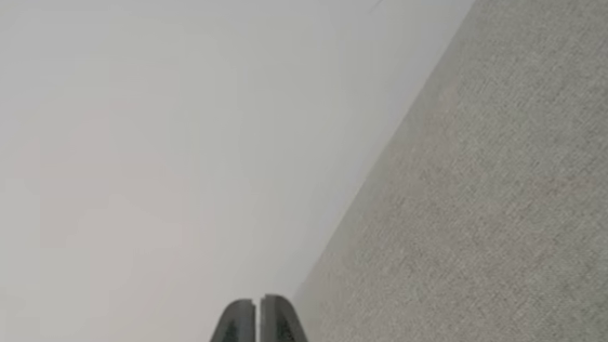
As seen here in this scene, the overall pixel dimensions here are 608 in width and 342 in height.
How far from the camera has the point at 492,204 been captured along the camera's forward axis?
0.259 meters

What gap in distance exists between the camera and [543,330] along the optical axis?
0.205 metres

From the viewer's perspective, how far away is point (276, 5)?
398 mm

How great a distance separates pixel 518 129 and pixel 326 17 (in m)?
0.191

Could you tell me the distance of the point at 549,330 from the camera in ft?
0.664

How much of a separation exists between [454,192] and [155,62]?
0.776ft

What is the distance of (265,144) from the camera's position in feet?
1.443

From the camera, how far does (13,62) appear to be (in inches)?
14.90

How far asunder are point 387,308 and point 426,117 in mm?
126

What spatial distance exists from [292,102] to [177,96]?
90mm

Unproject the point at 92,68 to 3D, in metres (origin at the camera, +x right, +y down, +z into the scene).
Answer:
(-0.158, -0.076, 0.390)

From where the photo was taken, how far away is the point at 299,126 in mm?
437

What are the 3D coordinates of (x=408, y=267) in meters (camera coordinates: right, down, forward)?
(0.058, 0.055, 0.305)

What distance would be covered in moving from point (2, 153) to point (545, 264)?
1.256 ft

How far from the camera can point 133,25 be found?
38.5 cm

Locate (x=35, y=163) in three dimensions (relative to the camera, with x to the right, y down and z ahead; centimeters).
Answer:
(-21.6, -0.6, 40.9)

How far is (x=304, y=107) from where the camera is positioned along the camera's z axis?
430mm

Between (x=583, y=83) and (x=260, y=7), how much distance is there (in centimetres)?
23.3
